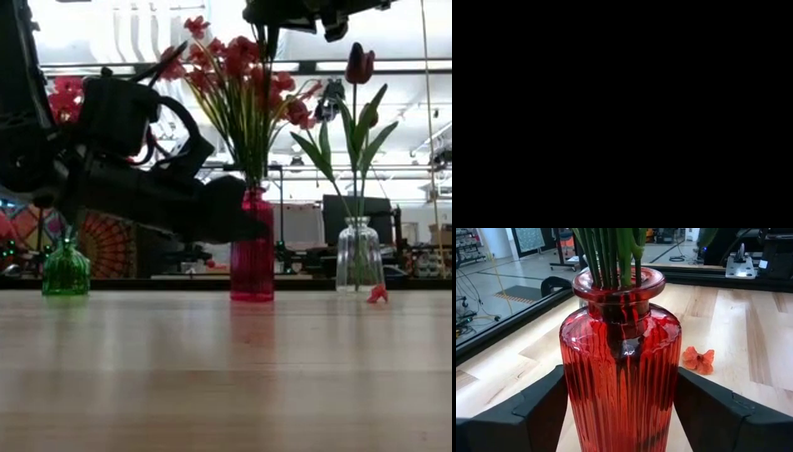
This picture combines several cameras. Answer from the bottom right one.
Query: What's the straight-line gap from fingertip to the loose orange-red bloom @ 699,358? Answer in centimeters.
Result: Estimated at 15.0cm.
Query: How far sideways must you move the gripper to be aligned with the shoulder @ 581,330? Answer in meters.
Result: I'd say 0.018m left.
